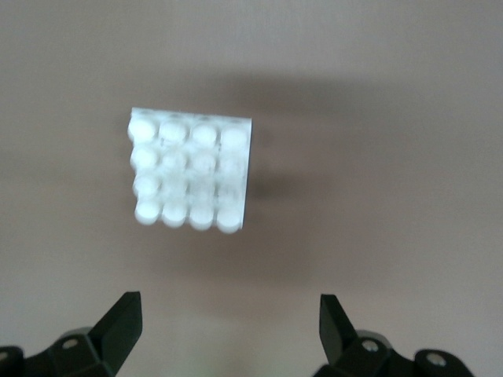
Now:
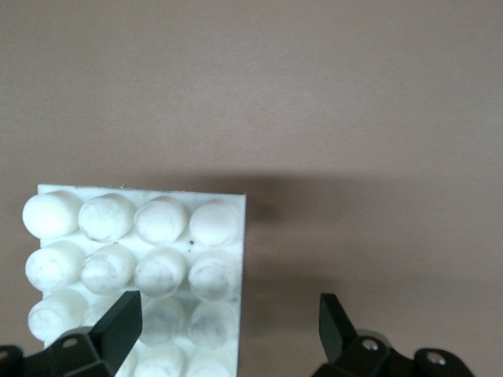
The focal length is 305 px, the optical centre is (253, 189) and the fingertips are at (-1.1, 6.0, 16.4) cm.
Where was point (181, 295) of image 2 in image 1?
[214, 175]
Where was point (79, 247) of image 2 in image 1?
[160, 145]
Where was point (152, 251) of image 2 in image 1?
[200, 153]
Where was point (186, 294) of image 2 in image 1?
[217, 175]
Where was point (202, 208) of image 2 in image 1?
[227, 126]
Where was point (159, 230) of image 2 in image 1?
[204, 138]
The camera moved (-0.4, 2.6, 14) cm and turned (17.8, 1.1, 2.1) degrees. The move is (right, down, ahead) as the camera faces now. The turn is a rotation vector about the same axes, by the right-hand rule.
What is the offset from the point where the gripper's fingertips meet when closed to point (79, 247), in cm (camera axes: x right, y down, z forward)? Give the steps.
Match in image 1: (160, 145)
Lens distortion: small
Corrected for the turn = (160, 145) rotated by (-17.8, -1.1, -2.1) degrees = (153, 244)
Disparity in x = 153 - 79 = 74 px
Pixels from centre = 153 - 253 = -100 px
Depth = (focal length × move right - pixels from centre × move ahead) / disparity = (305 × (-0.4) - (-100) × 14) / 74 = (-122 - (-1400)) / 74 = 1278 / 74 = 17.3 cm
Right of the camera = (x - centre x) × depth / focal length = (79 - 253) × 17.3 / 305 = -9.9 cm
Down from the camera = (y - centre y) × depth / focal length = (247 - 189) × 17.3 / 305 = 3.3 cm
Offset = (right, down, depth) - fingertips = (-9.9, 3.3, 17.3) - (-1.1, 6.0, 16.4) = (-8.8, -2.7, 0.9) cm
Would the fingertips close on that exact spot? no
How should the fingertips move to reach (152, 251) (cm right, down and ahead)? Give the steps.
Match in image 1: (200, 153)
Lens distortion: small
Corrected for the turn = (200, 153) rotated by (-17.8, -1.1, -2.1) degrees = (194, 251)
Disparity in x = 194 - 152 = 42 px
Pixels from centre = 194 - 253 = -59 px
Depth = (focal length × move right - pixels from centre × move ahead) / disparity = (305 × (-0.4) - (-59) × 14) / 42 = (-122 - (-826)) / 42 = 704 / 42 = 16.8 cm
Right of the camera = (x - centre x) × depth / focal length = (152 - 253) × 16.8 / 305 = -5.6 cm
Down from the camera = (y - centre y) × depth / focal length = (251 - 189) × 16.8 / 305 = 3.4 cm
Offset = (right, down, depth) - fingertips = (-5.6, 3.4, 16.8) - (-1.1, 6.0, 16.4) = (-4.5, -2.6, 0.4) cm
Would the fingertips close on that exact spot? no
